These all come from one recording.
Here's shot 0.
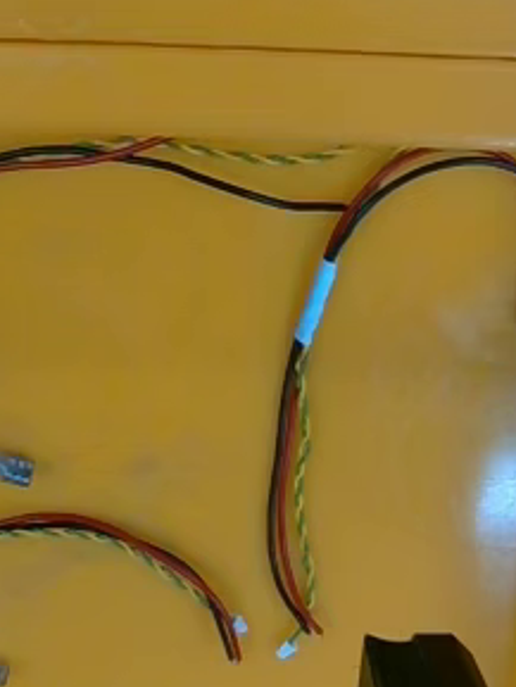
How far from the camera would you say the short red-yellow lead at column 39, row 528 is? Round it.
From where the picture was taken, the short red-yellow lead at column 39, row 528 is about 27 cm away.
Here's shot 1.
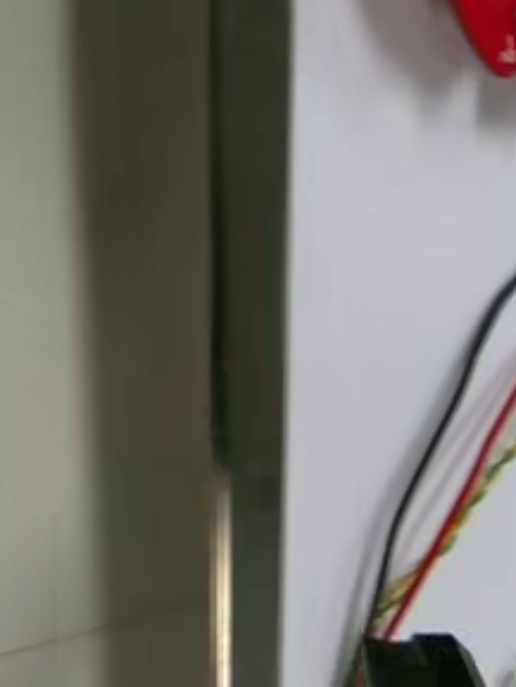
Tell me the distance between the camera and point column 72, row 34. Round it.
Relative to the camera, point column 72, row 34 sits at a depth of 13 cm.
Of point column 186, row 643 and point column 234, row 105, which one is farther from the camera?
Looking at point column 234, row 105 and point column 186, row 643, the one further back is point column 186, row 643.
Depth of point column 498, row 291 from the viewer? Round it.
The range from the camera to point column 498, row 291 is 19 cm.
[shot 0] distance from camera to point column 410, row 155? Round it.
The camera is separated from point column 410, row 155 by 22 cm.
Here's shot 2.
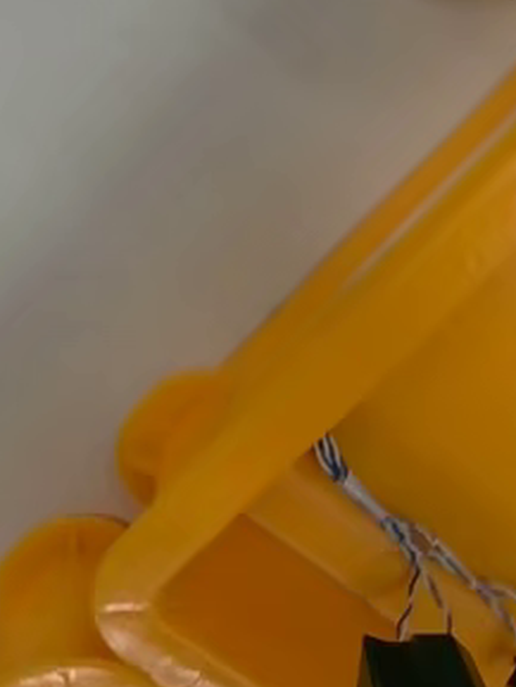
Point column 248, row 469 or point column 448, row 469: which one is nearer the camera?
In this photo, of point column 248, row 469 and point column 448, row 469, the one closer to the camera is point column 248, row 469.
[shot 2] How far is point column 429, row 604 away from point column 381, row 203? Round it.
Point column 429, row 604 and point column 381, row 203 are 14 cm apart.
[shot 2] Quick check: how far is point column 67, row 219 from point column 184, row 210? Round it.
Measured point to point, point column 67, row 219 and point column 184, row 210 are 3 cm apart.
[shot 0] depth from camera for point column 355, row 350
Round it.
Point column 355, row 350 is at a depth of 25 cm.
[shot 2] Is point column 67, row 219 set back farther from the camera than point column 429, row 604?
nope
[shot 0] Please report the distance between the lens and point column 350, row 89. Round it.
The picture puts point column 350, row 89 at a depth of 15 cm.
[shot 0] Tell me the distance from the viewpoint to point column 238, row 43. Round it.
From where the picture was taken, point column 238, row 43 is about 14 cm away.
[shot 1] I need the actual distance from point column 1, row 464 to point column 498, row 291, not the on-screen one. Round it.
The 3D distance between point column 1, row 464 and point column 498, row 291 comes to 10 cm.
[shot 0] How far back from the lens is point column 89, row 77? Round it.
Point column 89, row 77 sits 14 cm from the camera.
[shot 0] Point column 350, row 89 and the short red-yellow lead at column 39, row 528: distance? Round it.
Straight-line distance, point column 350, row 89 to the short red-yellow lead at column 39, row 528: 17 cm.
